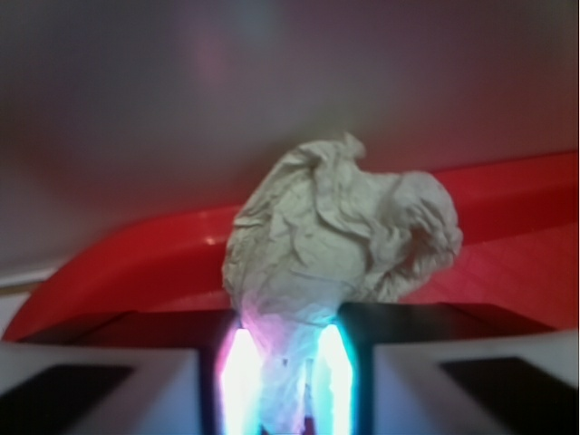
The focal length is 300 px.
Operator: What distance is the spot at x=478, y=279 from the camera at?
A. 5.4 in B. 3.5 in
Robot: B
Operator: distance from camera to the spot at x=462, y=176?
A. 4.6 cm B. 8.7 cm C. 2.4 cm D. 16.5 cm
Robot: B
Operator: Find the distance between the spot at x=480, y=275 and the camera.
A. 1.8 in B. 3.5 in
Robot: B
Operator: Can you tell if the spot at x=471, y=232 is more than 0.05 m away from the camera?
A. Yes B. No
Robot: A
